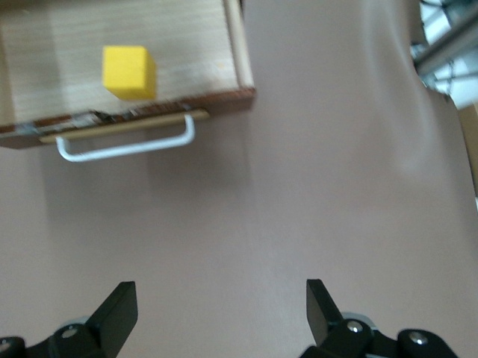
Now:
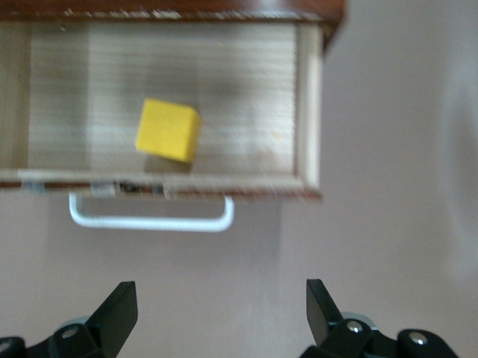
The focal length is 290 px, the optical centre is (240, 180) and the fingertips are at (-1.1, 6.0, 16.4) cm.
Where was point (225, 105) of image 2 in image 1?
[173, 49]
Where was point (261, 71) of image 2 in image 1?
[197, 16]
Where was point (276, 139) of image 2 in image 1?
[220, 68]
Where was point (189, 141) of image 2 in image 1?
[146, 73]
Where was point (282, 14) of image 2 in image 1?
out of view
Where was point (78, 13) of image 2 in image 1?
out of view
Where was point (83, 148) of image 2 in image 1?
[62, 106]
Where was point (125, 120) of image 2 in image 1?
[92, 77]
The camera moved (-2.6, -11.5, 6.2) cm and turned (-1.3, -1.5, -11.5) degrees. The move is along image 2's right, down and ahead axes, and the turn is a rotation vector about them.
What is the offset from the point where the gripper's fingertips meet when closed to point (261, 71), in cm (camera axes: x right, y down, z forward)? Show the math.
In image 1: (197, 16)
Lens distortion: small
Corrected for the turn = (197, 16) rotated by (1.3, 1.5, 11.5) degrees = (239, 3)
Parallax in y = 3 - 71 = -68 px
Pixels from centre = 3 - 180 = -177 px
Depth = (focal length * move down - pixels from centre * move ahead) / parallax = (290 * (-11.5) - (-177) * 6.2) / (-68) = (-3335 - (-1097.4)) / (-68) = -2237.6 / (-68) = 32.9 cm
Right of the camera = (x - centre x) * depth / focal length = (261 - 240) * 32.9 / 290 = 2.4 cm
Down from the camera = (y - centre y) * depth / focal length = (71 - 180) * 32.9 / 290 = -12.4 cm
Offset = (right, down, depth) - fingertips = (2.4, -12.4, 32.9) - (-1.1, 6.0, 16.4) = (3.5, -18.4, 16.5) cm
If I closed now, would that point be between the fingertips? no
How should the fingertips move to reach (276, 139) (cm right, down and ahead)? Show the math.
In image 1: (220, 68)
Lens distortion: small
Corrected for the turn = (220, 68) rotated by (1.3, 1.5, 11.5) degrees = (251, 59)
Parallax in y = 59 - 139 = -80 px
Pixels from centre = 59 - 180 = -121 px
Depth = (focal length * move down - pixels from centre * move ahead) / parallax = (290 * (-11.5) - (-121) * 6.2) / (-80) = (-3335 - (-750.2)) / (-80) = -2584.8 / (-80) = 32.3 cm
Right of the camera = (x - centre x) * depth / focal length = (276 - 240) * 32.3 / 290 = 4.0 cm
Down from the camera = (y - centre y) * depth / focal length = (139 - 180) * 32.3 / 290 = -4.6 cm
Offset = (right, down, depth) - fingertips = (4.0, -4.6, 32.3) - (-1.1, 6.0, 16.4) = (5.1, -10.6, 15.9) cm
If I closed now, would that point be between the fingertips? no
